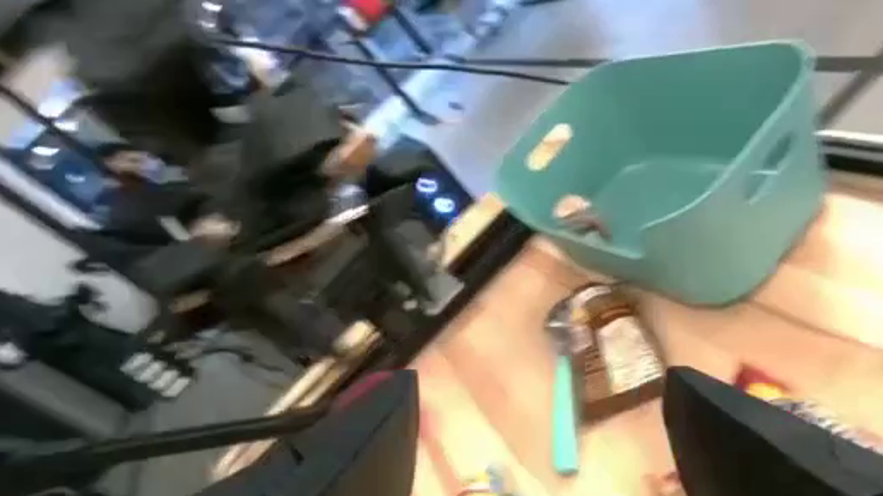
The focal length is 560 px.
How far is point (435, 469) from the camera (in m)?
0.522
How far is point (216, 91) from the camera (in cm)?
31.0
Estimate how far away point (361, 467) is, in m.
0.074
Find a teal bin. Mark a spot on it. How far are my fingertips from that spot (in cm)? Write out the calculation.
Where the fingertips would meet: at (556, 400), depth ≈ 10.9 cm
Teal bin: at (671, 137), depth ≈ 59.5 cm
Forward = object depth - fingertip depth = 59.5 - 10.9 = 48.6 cm
Right of the fingertips ≈ 17.1 cm
Down from the fingertips ≈ -19.8 cm
Distance = √(forward² + right² + down²) = √(48.6² + 17.1² + (-19.8)²) = 55.2 cm
